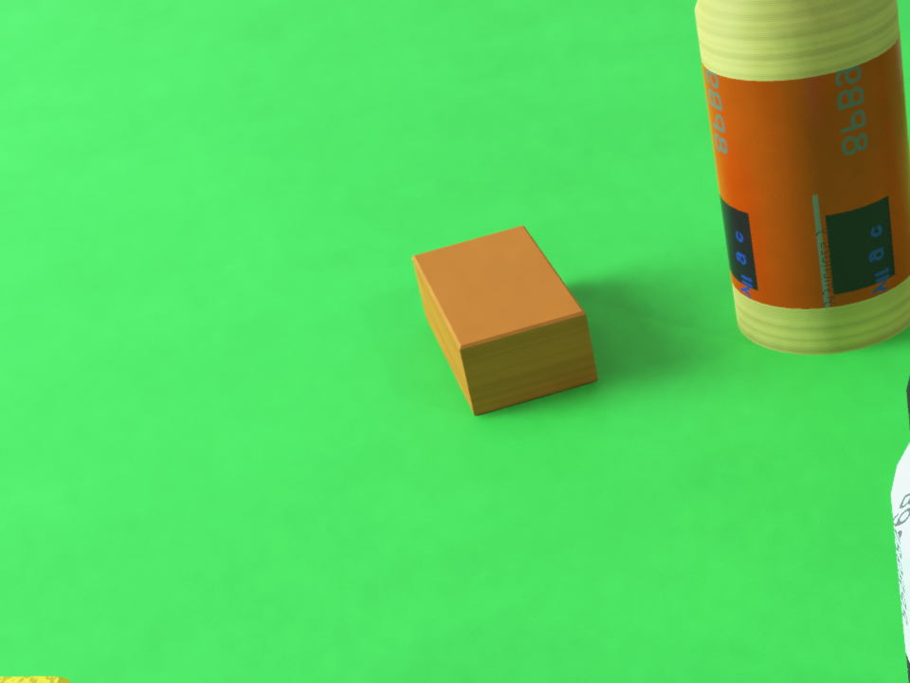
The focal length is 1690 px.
sensor-to-spot at pixel (828, 24) distance:
17.2 in
camera range to the block at (504, 320):
19.2 in
farther from camera (the spot at pixel (554, 84) vs the spot at pixel (124, 455)):
The spot at pixel (554, 84)
camera-to-spot at pixel (711, 114) distance:
18.6 in
measured depth of the spot at pixel (194, 625):
16.8 in
spatial distance the block at (504, 320) to the spot at pixel (194, 625):
5.0 in
